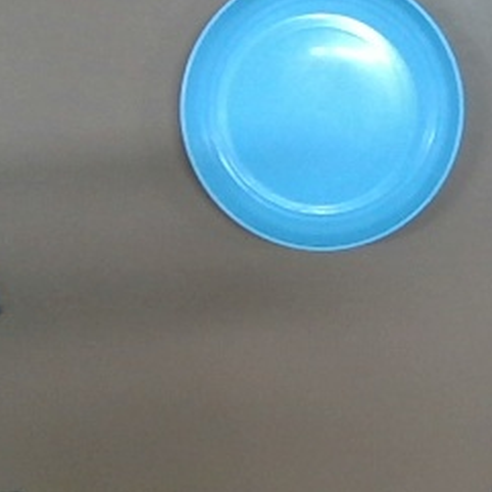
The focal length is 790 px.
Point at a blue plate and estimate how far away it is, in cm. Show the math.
Location: (321, 109)
Edges: (178, 110), (464, 110)
Apparent size = 464 - 178 = 286 px
Actual size: about 20.0 cm
Depth = focal length * actual size / apparent size = 790 * 20.0 / 286 = 55.2 cm
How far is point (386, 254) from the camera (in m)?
0.59
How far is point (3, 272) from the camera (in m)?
0.61
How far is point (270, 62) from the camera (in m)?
0.56
